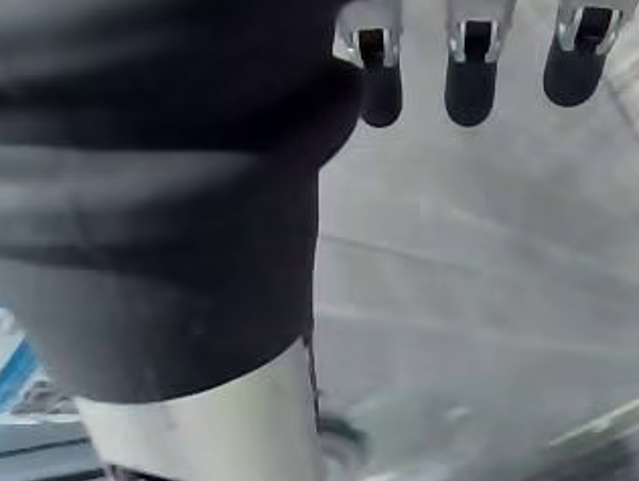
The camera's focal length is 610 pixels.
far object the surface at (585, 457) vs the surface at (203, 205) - The surface at (585, 457)
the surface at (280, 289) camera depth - 0.081 m
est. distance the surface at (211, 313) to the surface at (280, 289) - 0.009 m
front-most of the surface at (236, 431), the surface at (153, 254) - The surface at (153, 254)
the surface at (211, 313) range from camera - 0.078 m
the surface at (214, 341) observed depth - 0.084 m
